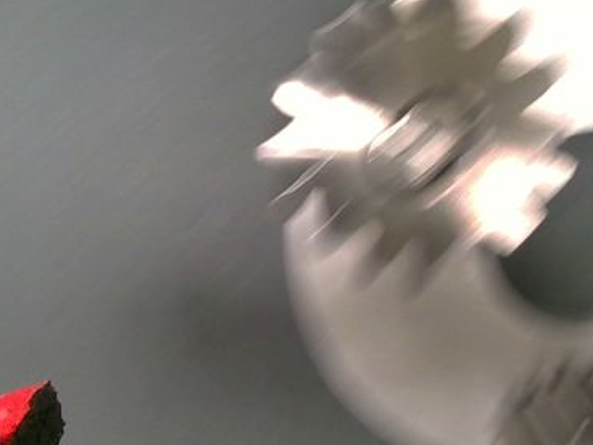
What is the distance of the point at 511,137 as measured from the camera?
112 mm

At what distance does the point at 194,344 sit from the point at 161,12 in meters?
0.079

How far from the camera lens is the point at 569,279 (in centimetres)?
15.1

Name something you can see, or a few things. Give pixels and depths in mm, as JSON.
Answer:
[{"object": "larger gear", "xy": [421, 145], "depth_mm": 113}]

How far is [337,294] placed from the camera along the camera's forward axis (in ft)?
0.507

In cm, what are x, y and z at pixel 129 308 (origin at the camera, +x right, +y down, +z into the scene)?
(-4.2, 2.2, 15.7)

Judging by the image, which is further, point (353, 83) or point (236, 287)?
point (236, 287)

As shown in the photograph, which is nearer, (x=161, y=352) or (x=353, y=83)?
(x=353, y=83)

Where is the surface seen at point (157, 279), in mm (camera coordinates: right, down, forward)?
(-34, 14, 155)

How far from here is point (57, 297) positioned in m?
0.156

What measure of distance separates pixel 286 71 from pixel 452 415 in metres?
0.098

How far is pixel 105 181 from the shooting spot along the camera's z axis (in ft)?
0.479

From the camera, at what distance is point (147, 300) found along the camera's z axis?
15.6cm

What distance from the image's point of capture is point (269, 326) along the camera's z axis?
15.9 cm

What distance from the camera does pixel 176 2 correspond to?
5.27 inches

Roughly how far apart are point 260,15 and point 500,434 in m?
0.119

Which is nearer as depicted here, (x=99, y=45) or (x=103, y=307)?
(x=99, y=45)

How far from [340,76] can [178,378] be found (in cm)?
9.0
